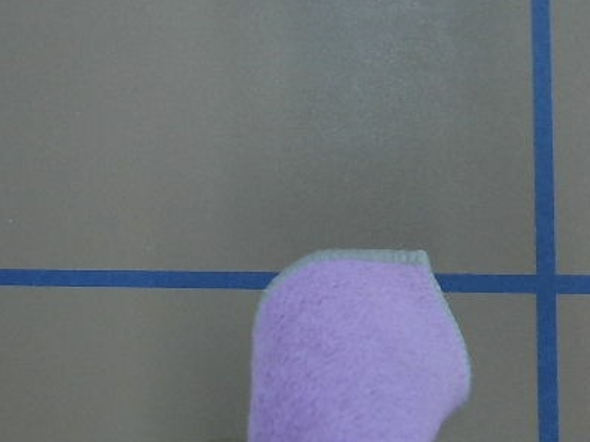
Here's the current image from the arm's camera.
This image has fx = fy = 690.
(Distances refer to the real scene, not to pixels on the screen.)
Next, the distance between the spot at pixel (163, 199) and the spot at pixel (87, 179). About 4.9cm.
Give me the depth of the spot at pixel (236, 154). The camera is 39.9cm from the spot at pixel (236, 154).
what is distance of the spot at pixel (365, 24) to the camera The depth is 40.4cm.
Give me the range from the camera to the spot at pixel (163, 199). Approximately 39.9cm.
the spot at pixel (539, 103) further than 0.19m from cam yep
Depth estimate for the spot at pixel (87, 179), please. The depth is 40.6cm.
